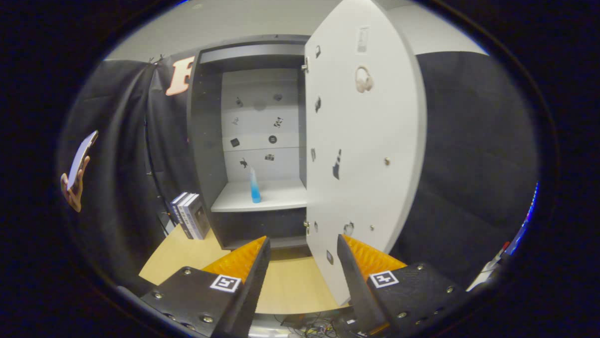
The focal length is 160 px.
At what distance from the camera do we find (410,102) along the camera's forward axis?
0.110m

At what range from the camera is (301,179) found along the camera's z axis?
2.275 feet

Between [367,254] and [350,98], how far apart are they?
8.73 inches

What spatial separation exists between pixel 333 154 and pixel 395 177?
153mm

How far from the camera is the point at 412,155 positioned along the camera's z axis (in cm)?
12.0

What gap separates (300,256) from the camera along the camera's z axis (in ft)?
1.970

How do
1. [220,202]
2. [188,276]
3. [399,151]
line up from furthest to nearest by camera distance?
1. [220,202]
2. [399,151]
3. [188,276]

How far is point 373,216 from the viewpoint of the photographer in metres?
0.182

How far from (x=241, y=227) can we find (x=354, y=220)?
58.6 cm

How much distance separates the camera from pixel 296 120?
712mm

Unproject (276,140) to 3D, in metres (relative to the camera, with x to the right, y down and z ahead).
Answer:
(-0.108, -0.148, 0.723)

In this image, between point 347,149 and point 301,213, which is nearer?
point 347,149

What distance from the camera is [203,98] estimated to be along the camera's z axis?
0.431 meters

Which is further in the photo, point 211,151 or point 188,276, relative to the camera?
point 211,151

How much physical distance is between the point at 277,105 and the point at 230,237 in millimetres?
685

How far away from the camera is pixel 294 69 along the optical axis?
64.2cm

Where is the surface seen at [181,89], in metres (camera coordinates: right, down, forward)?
(-0.710, -0.557, 0.670)

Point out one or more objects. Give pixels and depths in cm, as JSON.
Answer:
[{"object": "grey cabinet", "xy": [207, 139], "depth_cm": 50.4}, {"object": "slim blue bottle", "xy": [255, 187], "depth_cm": 53.8}, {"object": "wooden tabletop", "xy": [289, 283], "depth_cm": 46.1}]
